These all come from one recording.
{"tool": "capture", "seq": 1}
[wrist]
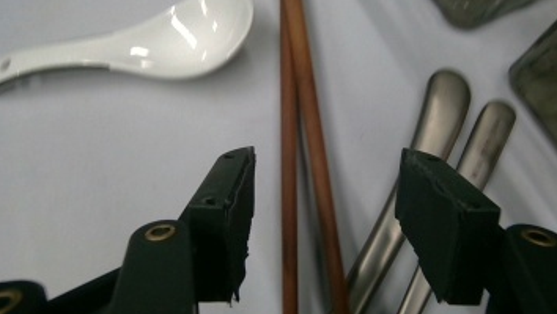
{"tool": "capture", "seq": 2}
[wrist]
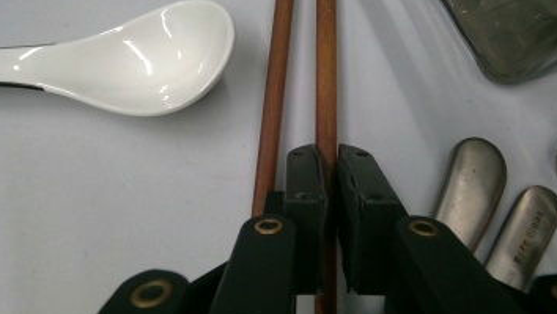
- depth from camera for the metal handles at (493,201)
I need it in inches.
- Close to 4.0 inches.
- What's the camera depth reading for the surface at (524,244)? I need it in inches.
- Around 3.9 inches.
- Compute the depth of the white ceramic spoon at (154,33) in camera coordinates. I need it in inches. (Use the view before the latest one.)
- Looks like 6.1 inches.
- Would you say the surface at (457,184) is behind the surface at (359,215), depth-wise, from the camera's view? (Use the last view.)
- yes
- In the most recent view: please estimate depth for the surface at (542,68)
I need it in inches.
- 4.2 inches or so.
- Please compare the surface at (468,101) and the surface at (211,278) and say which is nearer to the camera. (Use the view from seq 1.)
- The surface at (211,278) is nearer the lens.
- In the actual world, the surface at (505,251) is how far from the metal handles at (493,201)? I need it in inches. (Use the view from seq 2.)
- It comes to 0.6 inches.
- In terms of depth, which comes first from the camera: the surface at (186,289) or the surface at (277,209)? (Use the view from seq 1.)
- The surface at (186,289) sits closer.
